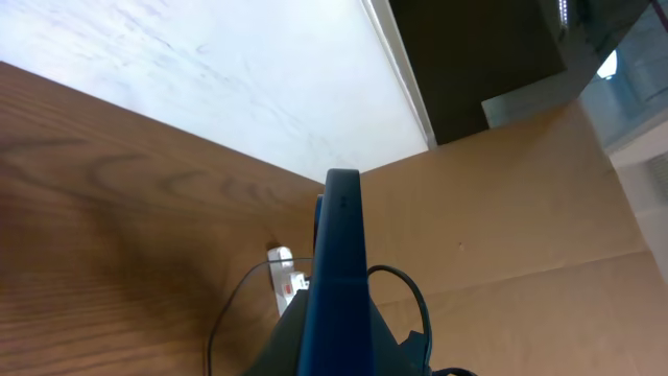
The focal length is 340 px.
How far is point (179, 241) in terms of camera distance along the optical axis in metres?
0.493

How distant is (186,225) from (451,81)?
1.994 feet

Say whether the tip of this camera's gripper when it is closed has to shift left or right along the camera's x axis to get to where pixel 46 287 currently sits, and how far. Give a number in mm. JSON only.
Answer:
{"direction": "left", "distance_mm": 279}

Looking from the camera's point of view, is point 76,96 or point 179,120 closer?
point 76,96

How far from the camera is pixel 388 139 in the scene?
86.5 centimetres

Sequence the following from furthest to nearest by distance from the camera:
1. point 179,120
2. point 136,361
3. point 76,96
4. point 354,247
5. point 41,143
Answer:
1. point 179,120
2. point 76,96
3. point 136,361
4. point 41,143
5. point 354,247

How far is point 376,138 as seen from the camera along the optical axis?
83.4 cm

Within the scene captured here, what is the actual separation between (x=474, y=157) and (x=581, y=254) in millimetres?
358

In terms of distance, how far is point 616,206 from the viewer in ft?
2.693

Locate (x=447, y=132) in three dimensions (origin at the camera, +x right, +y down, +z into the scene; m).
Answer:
(0.312, -0.160, 0.956)

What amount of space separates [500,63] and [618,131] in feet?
8.393

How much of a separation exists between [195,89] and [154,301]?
0.288 m

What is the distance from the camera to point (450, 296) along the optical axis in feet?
3.087

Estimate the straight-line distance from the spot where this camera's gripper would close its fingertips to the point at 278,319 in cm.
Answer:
62.3

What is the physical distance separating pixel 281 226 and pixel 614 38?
84.7cm

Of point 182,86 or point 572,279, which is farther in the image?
point 572,279

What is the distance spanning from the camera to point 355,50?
0.482 m

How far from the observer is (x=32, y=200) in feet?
1.101

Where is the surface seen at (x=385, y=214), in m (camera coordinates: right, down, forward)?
(0.152, 0.080, 1.050)

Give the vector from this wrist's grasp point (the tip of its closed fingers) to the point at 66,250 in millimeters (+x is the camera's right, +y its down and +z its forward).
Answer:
(-281, 30, 255)

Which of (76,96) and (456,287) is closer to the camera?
(76,96)

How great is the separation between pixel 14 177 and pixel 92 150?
0.091 metres

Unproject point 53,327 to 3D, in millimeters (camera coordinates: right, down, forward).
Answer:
(-270, 132, 320)

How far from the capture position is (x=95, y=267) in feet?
1.218

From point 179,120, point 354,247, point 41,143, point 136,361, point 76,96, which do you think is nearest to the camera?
point 354,247

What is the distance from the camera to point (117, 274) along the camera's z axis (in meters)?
0.393

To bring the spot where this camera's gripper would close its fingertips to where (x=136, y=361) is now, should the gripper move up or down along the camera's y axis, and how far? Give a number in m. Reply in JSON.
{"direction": "down", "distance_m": 0.163}
